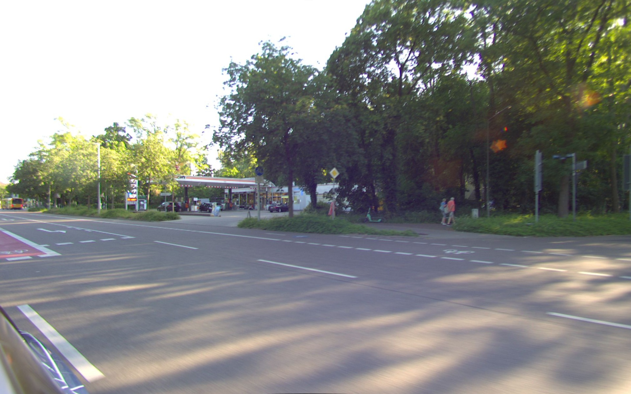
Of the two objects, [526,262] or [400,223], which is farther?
[400,223]

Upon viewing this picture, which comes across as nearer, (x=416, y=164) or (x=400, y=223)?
(x=400, y=223)

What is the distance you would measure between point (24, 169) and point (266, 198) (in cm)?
5122

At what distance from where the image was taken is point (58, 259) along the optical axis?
864 centimetres

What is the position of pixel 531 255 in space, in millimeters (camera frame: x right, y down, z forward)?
(5925, 1567, 8780)

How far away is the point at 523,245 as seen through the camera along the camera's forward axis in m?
11.1

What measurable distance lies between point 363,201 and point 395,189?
3750 millimetres

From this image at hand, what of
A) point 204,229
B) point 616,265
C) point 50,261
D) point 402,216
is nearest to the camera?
point 616,265

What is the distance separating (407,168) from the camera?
3265cm

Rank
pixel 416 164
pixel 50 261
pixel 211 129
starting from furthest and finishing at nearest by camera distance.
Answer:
pixel 416 164
pixel 211 129
pixel 50 261

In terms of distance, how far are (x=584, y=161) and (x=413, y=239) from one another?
35.7 ft

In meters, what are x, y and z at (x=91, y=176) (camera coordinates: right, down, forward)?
(-29.33, -2.50, 43.92)

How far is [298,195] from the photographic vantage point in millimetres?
55806

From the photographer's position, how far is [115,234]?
15074 mm

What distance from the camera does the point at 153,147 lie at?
1185 inches

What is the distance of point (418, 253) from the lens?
9400mm

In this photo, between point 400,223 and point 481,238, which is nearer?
point 481,238

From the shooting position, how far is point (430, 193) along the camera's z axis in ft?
81.4

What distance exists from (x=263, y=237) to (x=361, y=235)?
426 centimetres

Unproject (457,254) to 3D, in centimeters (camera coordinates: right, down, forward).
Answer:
(406, 158, 903)

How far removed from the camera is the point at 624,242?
12429 mm

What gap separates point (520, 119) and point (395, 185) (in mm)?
9839

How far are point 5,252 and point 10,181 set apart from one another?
77.9 m
